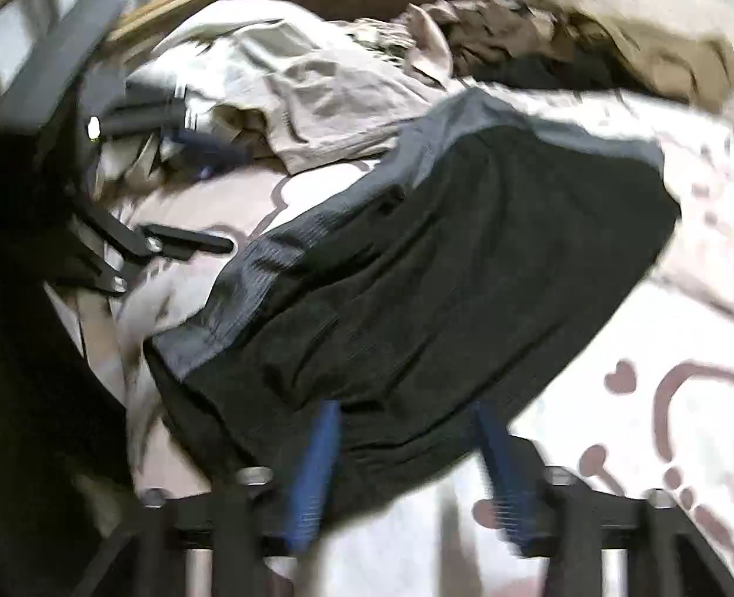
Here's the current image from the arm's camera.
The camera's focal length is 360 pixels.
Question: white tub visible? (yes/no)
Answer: No.

Question: Of the surface at [405, 111] and the surface at [605, 322], which sits deeper in the scene?
Answer: The surface at [405, 111].

Question: depth check: the surface at [386, 453] vs the surface at [147, 428], which is farther
Answer: The surface at [147, 428].

Question: Do you have the dark garment in sight? (yes/no)
Answer: Yes.

